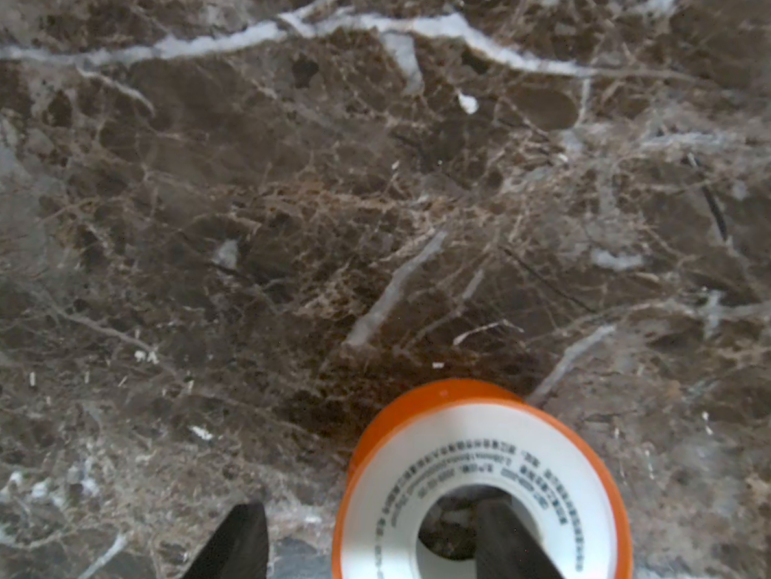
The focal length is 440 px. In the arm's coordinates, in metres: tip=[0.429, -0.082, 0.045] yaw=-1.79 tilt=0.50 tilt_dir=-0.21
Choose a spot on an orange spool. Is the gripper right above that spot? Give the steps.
Orange spool: at (481, 467)
Spot straight below the gripper: (369, 499)
Offset right in the image ~ 0.027 m
Offset up in the image ~ 0.007 m
Image right, in the arm's axes = (cos(yaw), sin(yaw)) = (cos(-1.79), sin(-1.79)) = (-0.217, -0.976)
Image up, in the arm's axes = (-sin(yaw), cos(yaw)) = (0.976, -0.217)
Move = offset right * image right + offset up * image up = 0.027 * (-0.217, -0.976) + 0.007 * (0.976, -0.217) = (0.001, -0.028) m
Target = tip + move = (0.429, -0.082) + (0.001, -0.028) = (0.430, -0.110) m
Distance to move = sqrt(0.001**2 + (-0.028)**2) = 0.028 m
Lined up (within 0.02 m)? 0.028 >= 0.02, so no
